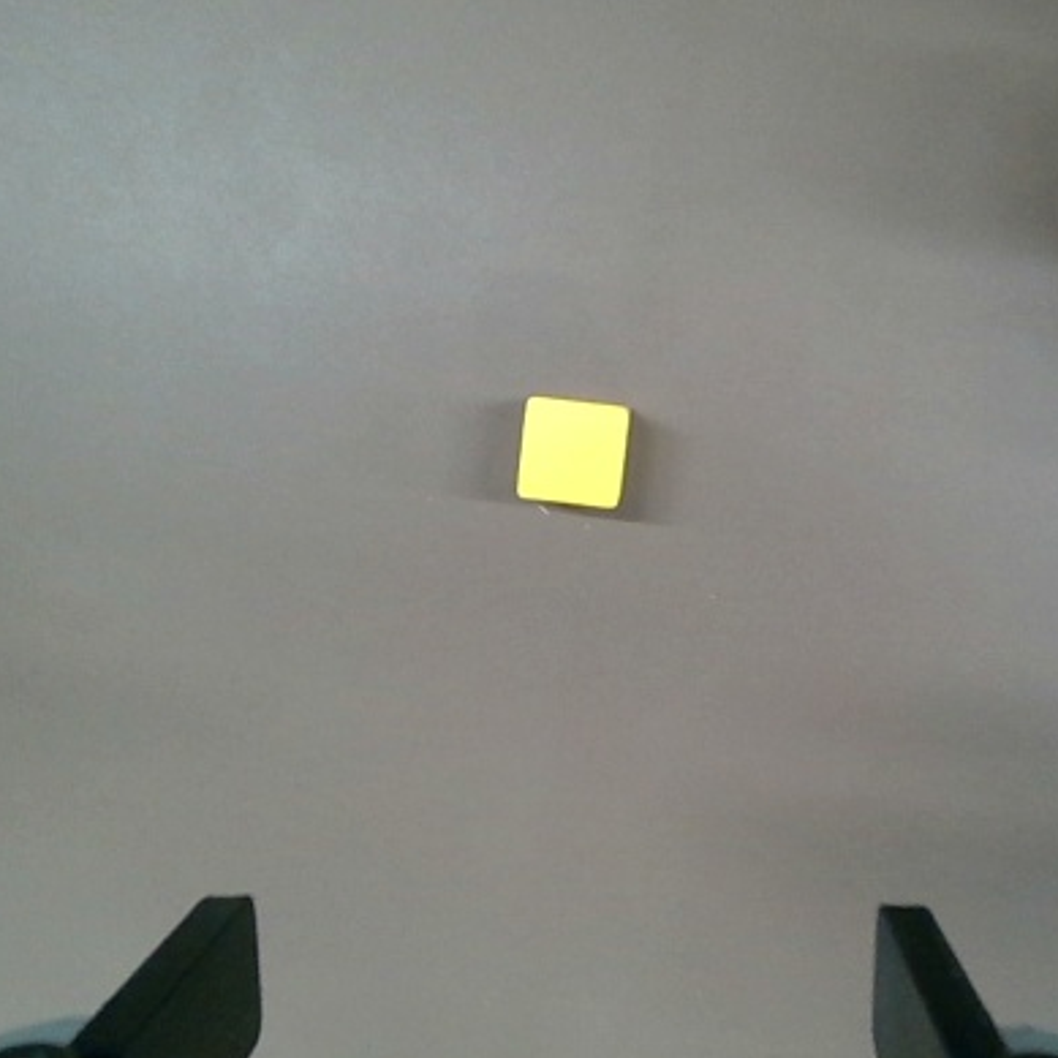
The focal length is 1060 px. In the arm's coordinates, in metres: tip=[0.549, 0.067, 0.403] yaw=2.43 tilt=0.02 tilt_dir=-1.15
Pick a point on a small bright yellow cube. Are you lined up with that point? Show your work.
Small bright yellow cube: at (575, 441)
Going straight down, the gripper lands at: (633, 578)
Error right in the image ≈ -0.026 m
Error up in the image ≈ 0.074 m
Image right, in the arm's axes = (cos(yaw), sin(yaw)) = (cos(2.43), sin(2.43)) = (-0.757, 0.653)
Image up, in the arm's axes = (-sin(yaw), cos(yaw)) = (-0.653, -0.757)
Move = error right × image right + error up × image up = -0.026 × (-0.757, 0.653) + 0.074 × (-0.653, -0.757) = (-0.029, -0.073) m
Target = tip + move = (0.549, 0.067) + (-0.029, -0.073) = (0.520, -0.006) m
Distance to move = √((-0.029)² + (-0.073)²) = 0.079 m
Lined up (within 0.02 m)? 0.079 ≥ 0.02, so no
